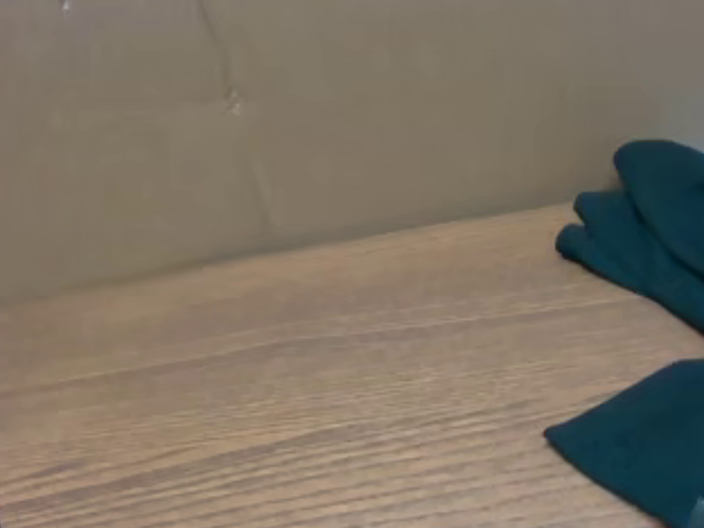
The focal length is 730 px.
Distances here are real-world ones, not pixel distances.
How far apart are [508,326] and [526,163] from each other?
204 millimetres

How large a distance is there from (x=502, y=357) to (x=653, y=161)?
0.703 ft

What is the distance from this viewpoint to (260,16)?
558 mm

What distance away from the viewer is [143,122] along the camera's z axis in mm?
597

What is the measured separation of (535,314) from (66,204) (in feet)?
1.333

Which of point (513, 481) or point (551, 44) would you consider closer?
point (513, 481)

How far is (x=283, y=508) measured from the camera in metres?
0.364

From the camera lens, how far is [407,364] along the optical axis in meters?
0.454

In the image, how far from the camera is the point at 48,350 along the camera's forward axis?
1.859 ft

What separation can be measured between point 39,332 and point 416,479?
14.87 inches

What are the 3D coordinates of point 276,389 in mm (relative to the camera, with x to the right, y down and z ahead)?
(-47, 78, 457)

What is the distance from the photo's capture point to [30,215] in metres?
0.634

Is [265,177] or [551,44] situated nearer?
[551,44]

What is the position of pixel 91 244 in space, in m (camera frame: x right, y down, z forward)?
(-0.233, -0.017, 0.651)

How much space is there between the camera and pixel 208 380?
48.4 centimetres

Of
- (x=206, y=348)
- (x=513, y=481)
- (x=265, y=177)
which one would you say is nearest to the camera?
(x=513, y=481)

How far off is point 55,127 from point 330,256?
0.250 meters

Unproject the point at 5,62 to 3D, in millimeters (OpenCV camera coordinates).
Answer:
(-271, -158, 567)

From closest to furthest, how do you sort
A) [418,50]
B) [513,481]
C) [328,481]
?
[513,481], [328,481], [418,50]

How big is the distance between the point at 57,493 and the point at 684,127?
0.543 m

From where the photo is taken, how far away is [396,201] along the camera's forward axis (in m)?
0.637

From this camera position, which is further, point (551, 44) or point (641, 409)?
point (551, 44)

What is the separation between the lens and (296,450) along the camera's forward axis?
401 millimetres
